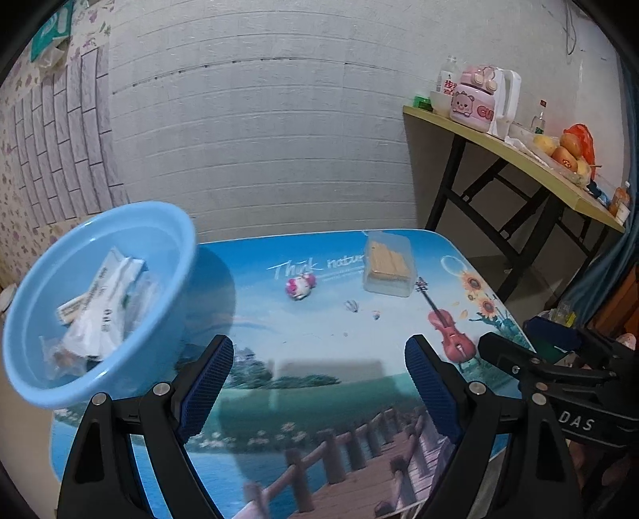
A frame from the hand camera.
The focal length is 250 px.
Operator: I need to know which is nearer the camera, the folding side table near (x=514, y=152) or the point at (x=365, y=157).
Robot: The folding side table near (x=514, y=152) is nearer the lens.
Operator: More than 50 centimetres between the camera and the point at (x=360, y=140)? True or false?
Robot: True.
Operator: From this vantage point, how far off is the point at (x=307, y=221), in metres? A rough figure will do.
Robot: The camera is 0.84 metres from the point at (x=307, y=221).
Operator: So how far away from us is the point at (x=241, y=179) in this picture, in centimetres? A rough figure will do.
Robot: Somewhere near 69 centimetres.
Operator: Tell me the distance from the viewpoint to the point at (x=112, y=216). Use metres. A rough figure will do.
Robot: Depth: 0.23 metres.
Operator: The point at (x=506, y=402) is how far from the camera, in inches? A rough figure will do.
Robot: Estimated at 2 inches.
